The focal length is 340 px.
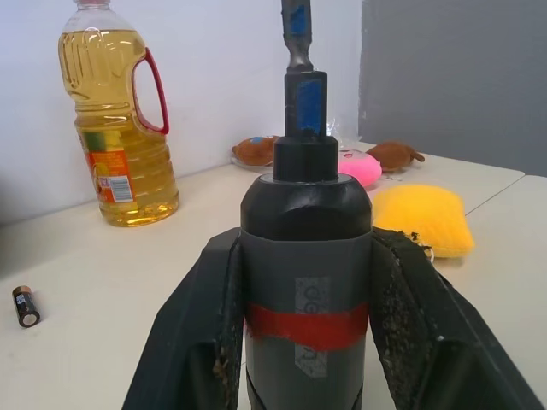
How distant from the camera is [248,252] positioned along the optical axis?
84 mm

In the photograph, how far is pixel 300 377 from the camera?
0.278 ft

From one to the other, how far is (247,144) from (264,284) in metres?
0.501

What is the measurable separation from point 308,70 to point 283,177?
26 millimetres

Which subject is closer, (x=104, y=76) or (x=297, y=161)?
(x=297, y=161)

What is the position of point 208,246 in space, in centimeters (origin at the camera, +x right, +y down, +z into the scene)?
(-1.6, 1.0, 8.4)

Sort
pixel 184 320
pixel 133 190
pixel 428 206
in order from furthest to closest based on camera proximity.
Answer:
pixel 133 190 → pixel 428 206 → pixel 184 320

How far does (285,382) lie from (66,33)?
386mm

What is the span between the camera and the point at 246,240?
85mm

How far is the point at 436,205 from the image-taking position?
0.992 feet

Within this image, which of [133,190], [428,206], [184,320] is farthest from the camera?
[133,190]

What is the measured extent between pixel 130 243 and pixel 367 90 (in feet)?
2.031

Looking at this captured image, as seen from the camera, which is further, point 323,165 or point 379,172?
point 379,172

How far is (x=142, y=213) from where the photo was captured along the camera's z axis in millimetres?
399

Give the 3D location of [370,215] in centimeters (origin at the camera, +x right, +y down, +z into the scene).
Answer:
(2.5, 0.2, 8.5)

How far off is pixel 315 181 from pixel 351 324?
0.121 feet

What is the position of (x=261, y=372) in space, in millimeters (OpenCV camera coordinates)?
(-3, 44, 90)

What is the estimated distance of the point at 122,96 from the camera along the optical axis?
0.355m

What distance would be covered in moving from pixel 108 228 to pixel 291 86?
15.08 inches

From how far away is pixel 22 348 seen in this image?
0.766ft

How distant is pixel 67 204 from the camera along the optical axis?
46.3 centimetres

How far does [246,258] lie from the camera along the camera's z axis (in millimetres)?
85

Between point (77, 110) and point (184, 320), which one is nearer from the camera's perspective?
point (184, 320)
